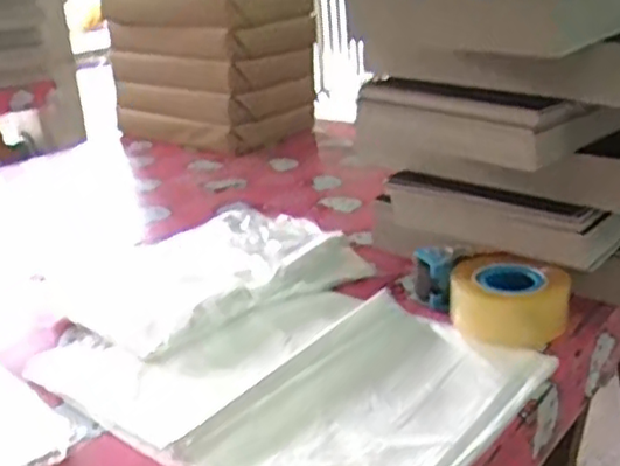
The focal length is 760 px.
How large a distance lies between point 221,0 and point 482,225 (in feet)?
2.426

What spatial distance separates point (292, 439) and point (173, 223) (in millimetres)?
601

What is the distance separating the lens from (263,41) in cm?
145.3

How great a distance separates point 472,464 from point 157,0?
1164 millimetres

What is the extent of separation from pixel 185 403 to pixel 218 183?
0.660 metres

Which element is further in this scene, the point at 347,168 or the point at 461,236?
the point at 347,168

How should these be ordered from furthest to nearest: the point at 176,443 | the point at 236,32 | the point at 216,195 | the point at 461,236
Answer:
the point at 236,32, the point at 216,195, the point at 461,236, the point at 176,443

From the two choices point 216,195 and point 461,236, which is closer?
point 461,236

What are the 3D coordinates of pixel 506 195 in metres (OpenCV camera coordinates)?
(0.228, -0.043, 0.873)

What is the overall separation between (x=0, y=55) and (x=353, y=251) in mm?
1947

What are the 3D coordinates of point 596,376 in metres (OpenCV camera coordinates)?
(0.311, 0.156, 0.810)

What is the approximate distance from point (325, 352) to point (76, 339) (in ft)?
0.967

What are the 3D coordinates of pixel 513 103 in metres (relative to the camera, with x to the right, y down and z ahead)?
(0.210, -0.134, 0.777)

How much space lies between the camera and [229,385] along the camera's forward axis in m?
0.751

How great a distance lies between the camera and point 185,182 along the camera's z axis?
139.5cm

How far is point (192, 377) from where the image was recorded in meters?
0.765

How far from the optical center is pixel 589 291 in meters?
0.885

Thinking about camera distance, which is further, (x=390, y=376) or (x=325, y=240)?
(x=325, y=240)

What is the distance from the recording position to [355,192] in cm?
134.9

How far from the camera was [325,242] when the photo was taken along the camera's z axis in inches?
37.63

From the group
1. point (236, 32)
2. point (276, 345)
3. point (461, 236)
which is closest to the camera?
point (276, 345)

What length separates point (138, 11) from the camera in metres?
1.523

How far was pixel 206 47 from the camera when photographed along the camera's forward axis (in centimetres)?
145.2
